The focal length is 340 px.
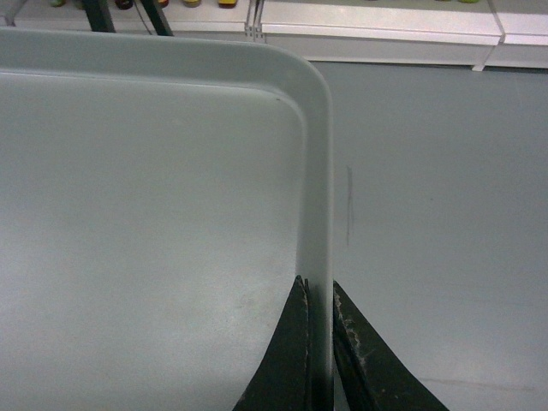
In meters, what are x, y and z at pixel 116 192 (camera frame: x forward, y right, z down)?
(0.122, -0.059, -0.007)

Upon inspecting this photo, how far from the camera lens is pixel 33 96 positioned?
14.0cm

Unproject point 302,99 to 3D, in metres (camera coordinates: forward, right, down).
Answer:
(0.138, 0.008, -0.045)

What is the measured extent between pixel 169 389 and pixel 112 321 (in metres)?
0.026

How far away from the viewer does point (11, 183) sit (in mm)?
122

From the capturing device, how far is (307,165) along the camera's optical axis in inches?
5.04

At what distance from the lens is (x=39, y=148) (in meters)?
0.129

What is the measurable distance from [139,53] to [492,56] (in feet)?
4.921

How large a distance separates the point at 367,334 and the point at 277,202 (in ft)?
0.191

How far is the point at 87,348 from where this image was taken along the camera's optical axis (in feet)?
0.318

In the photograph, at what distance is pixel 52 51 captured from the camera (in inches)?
5.46

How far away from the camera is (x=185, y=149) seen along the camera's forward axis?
0.432ft

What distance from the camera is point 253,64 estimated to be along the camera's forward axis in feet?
0.447

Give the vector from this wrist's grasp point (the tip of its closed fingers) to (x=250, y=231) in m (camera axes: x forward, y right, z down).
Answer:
(0.015, -0.019, -0.016)

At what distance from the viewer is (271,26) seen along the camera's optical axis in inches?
50.10

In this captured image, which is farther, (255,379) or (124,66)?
(124,66)

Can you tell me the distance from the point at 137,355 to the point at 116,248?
3.5cm

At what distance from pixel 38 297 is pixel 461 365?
93.8 centimetres

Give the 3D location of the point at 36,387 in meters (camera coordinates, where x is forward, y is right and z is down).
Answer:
(0.092, -0.066, 0.048)

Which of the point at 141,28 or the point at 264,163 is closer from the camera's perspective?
the point at 264,163

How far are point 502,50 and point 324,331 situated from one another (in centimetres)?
152.8

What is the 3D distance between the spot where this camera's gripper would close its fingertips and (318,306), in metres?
0.018

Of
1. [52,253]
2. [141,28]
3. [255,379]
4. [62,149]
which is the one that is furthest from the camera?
[141,28]

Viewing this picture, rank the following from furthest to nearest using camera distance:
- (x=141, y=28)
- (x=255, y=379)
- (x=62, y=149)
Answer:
(x=141, y=28) > (x=62, y=149) > (x=255, y=379)

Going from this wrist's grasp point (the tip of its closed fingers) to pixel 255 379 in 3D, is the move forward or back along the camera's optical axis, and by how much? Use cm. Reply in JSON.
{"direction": "back", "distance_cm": 2.7}

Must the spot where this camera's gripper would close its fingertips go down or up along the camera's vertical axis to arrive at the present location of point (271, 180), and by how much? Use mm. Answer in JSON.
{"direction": "up", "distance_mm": 34}

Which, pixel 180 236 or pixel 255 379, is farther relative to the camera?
pixel 180 236
